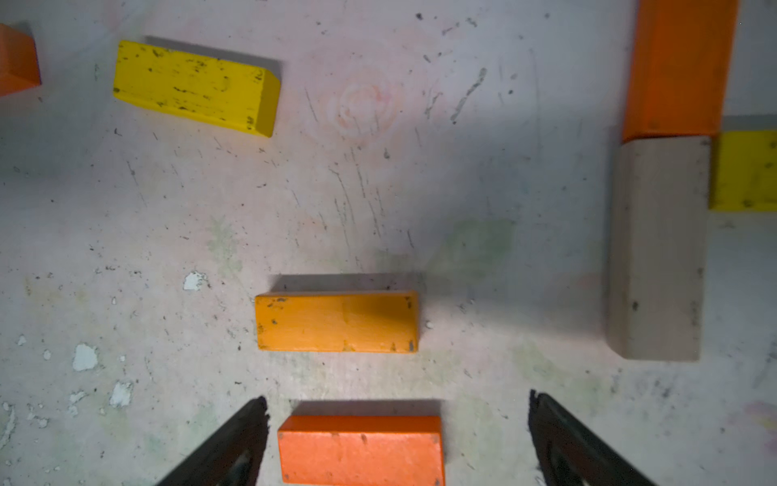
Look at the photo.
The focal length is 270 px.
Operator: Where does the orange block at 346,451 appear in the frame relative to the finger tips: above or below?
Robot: below
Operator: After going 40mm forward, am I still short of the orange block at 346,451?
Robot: no
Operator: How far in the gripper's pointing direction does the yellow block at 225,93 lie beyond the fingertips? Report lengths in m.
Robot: 0.100m
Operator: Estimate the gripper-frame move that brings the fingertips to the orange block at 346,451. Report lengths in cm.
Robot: 2.5cm to the left; 6.5cm down; 2.3cm forward
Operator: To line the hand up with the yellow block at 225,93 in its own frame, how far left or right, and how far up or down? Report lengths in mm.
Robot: 90mm to the left; 93mm up
